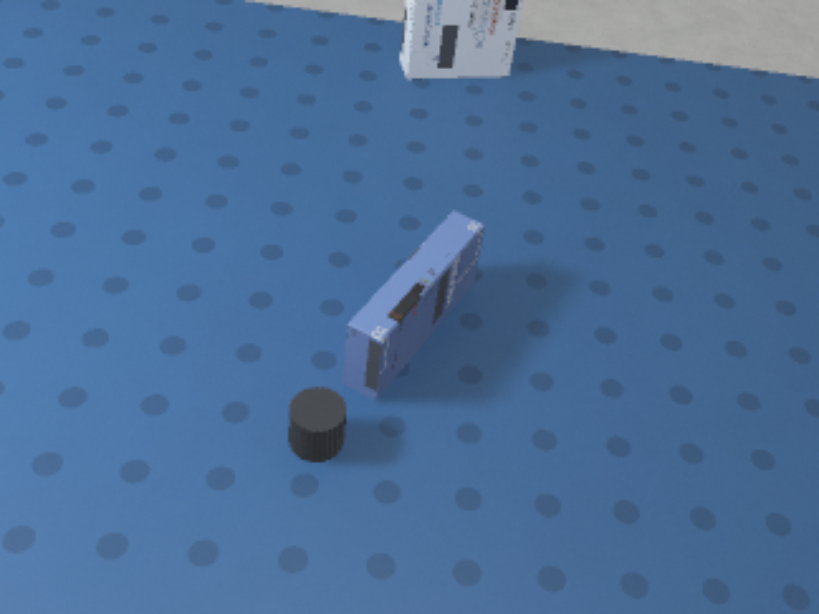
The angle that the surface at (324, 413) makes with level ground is 1°.
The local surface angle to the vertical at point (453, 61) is 0°.
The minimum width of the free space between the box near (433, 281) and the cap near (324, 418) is 19 millimetres.
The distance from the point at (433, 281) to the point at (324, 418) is 77 millimetres.
